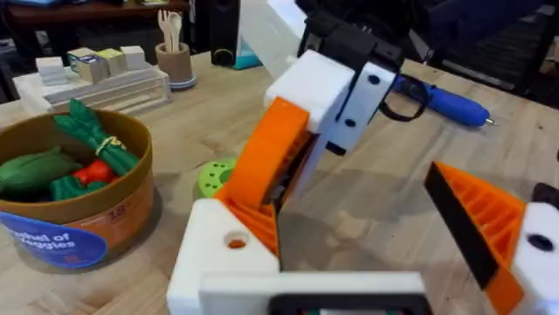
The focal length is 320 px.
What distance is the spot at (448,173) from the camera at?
6.2 inches
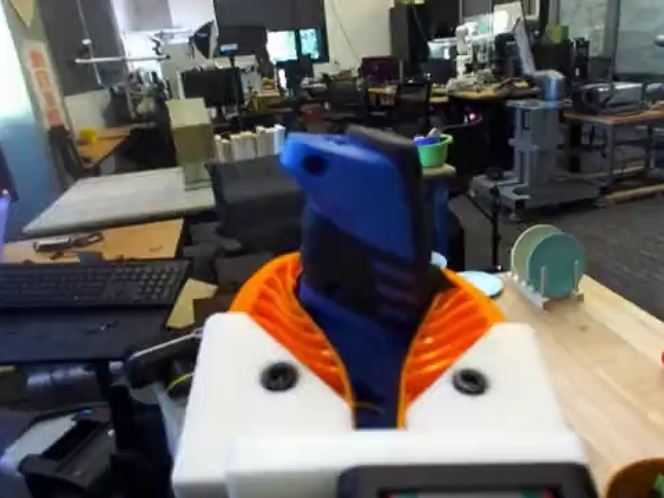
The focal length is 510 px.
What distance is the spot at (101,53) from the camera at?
200.8 inches
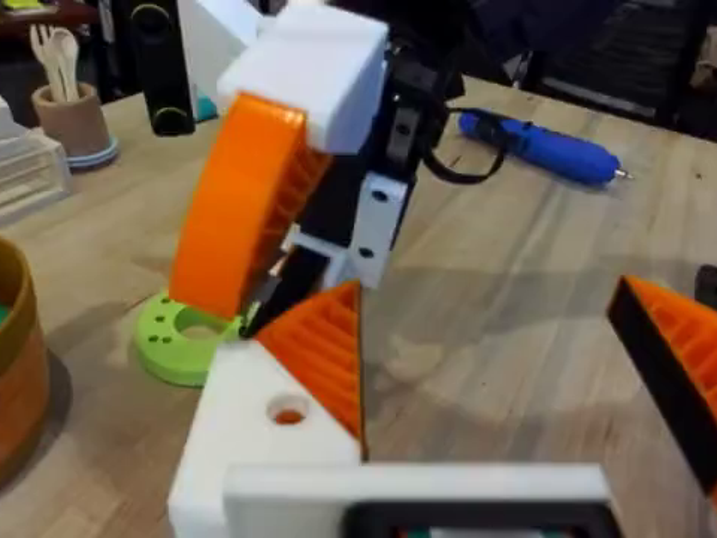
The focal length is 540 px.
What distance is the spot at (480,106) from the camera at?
32.6 inches
